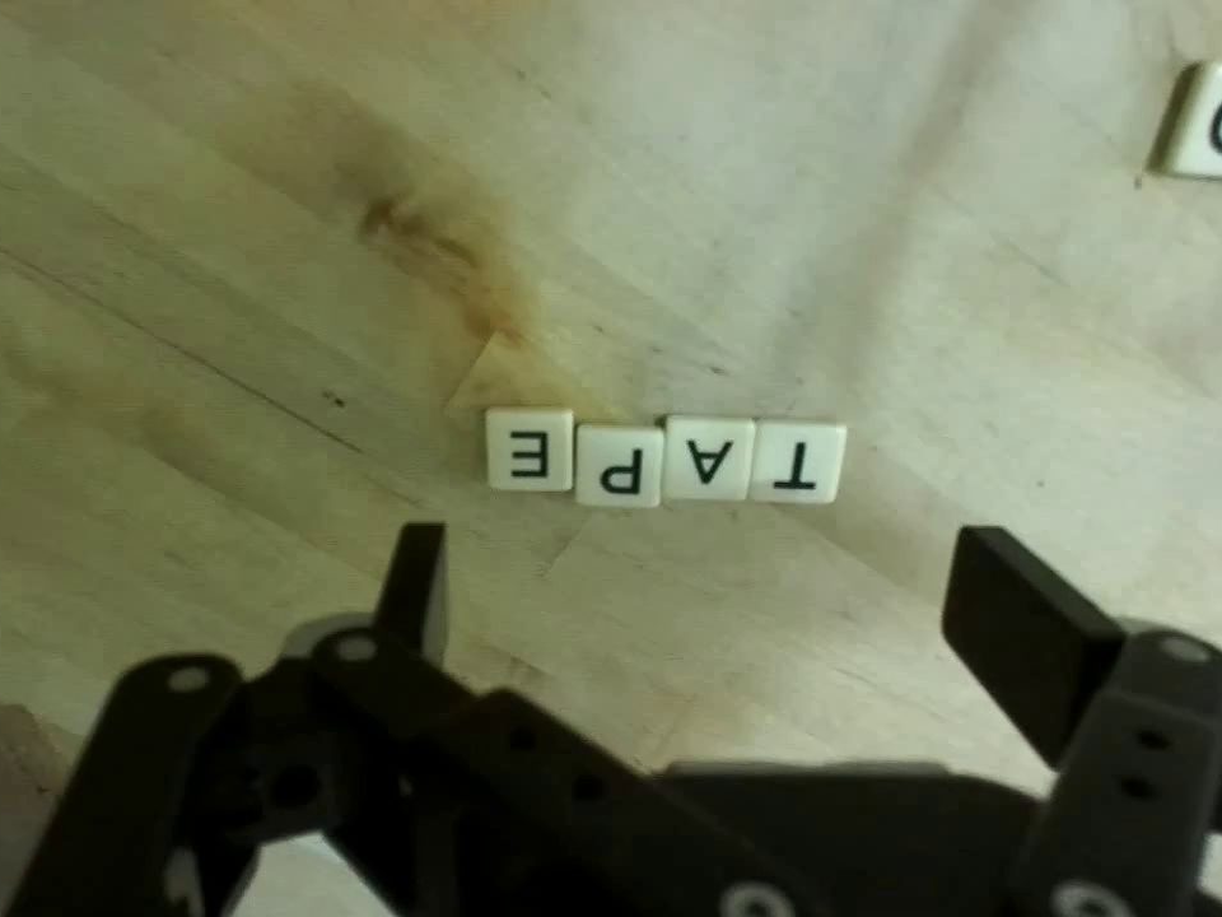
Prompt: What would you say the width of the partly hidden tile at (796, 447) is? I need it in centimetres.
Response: 1.9

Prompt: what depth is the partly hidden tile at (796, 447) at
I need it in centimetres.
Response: 19.9

